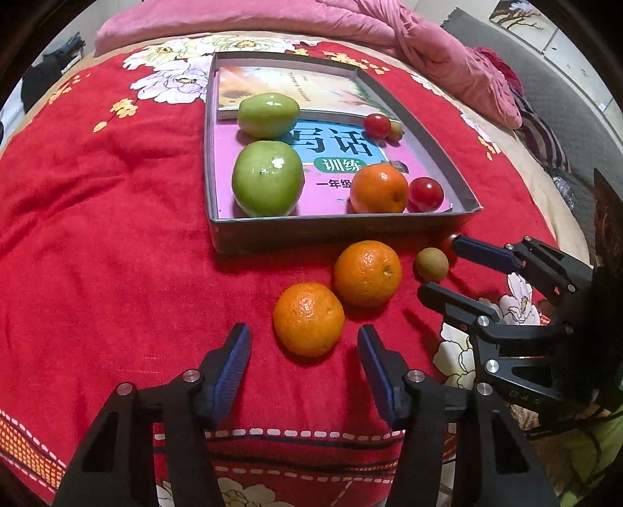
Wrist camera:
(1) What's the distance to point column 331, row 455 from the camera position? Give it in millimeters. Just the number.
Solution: 105
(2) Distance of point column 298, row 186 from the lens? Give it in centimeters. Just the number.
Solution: 13.1
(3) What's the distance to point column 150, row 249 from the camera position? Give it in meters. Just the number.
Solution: 0.122
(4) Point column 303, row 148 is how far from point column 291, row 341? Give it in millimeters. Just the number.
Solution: 156
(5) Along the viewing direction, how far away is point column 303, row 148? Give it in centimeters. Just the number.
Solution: 18.8
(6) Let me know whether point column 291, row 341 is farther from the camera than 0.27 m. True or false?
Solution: false
